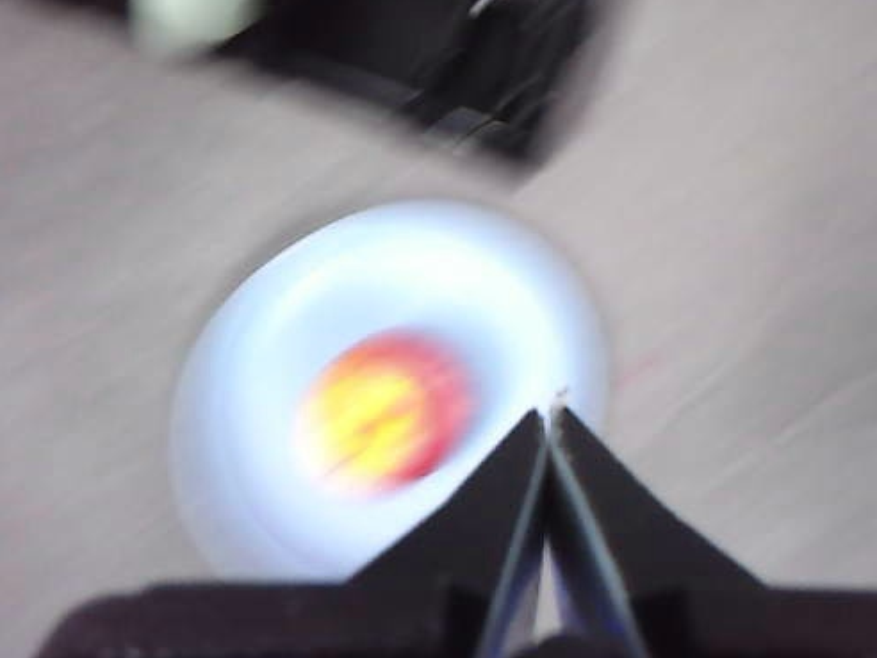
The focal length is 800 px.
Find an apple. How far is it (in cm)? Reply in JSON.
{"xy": [382, 411], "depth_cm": 36.9}
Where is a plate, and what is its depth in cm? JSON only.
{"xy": [237, 403], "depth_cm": 42.5}
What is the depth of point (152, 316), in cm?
43.7
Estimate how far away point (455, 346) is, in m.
0.45
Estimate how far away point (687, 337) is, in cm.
45.9
